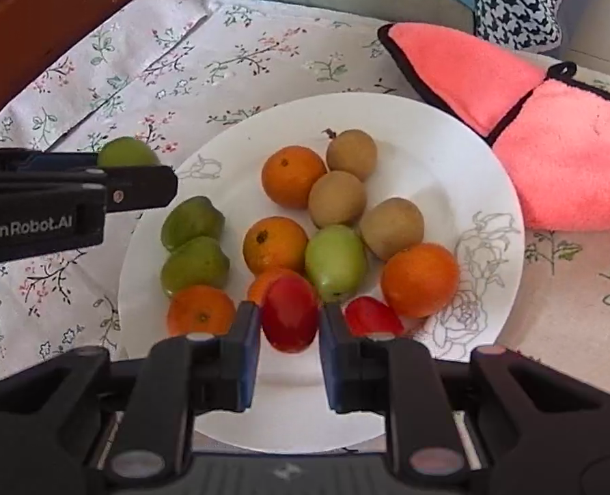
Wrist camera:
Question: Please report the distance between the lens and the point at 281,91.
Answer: Somewhere near 34.6 centimeters.

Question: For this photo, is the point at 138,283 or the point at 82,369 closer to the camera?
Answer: The point at 82,369 is the nearer one.

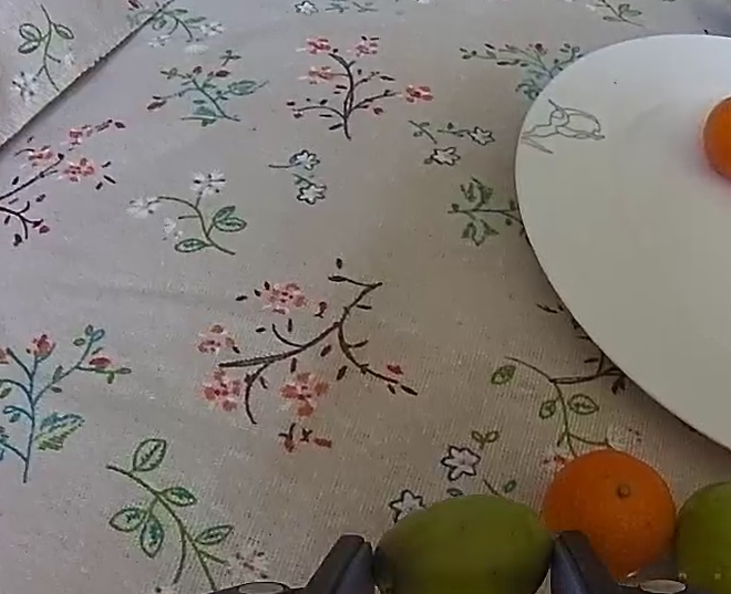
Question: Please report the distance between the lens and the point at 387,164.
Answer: Somewhere near 26.7 centimeters.

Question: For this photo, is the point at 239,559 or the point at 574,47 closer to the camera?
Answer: The point at 239,559 is the nearer one.

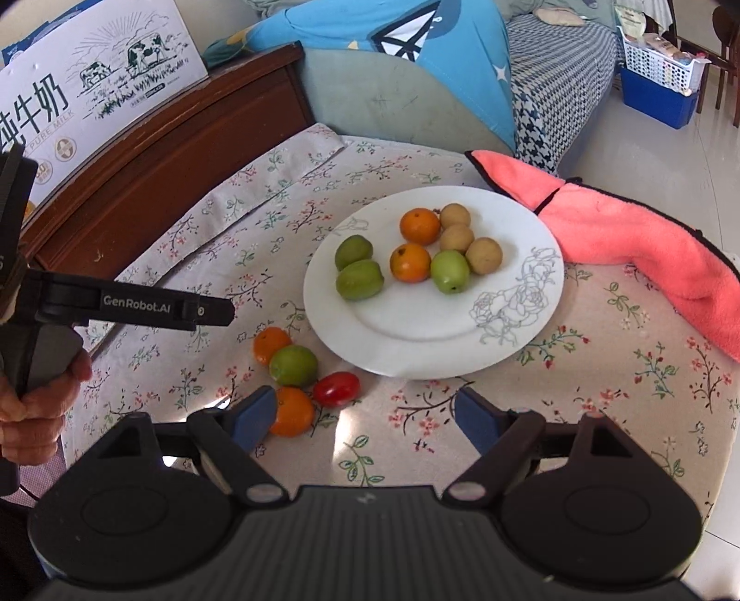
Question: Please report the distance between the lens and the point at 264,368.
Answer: Somewhere near 25.4 centimeters.

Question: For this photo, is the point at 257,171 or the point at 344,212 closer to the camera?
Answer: The point at 344,212 is the nearer one.

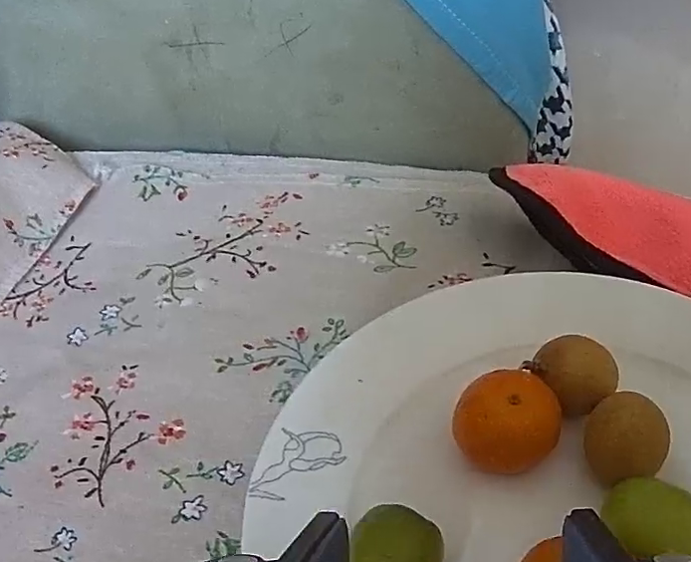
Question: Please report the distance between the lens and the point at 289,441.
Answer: Somewhere near 23.5 centimeters.

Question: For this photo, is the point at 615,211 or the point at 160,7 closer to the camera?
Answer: The point at 615,211 is the nearer one.

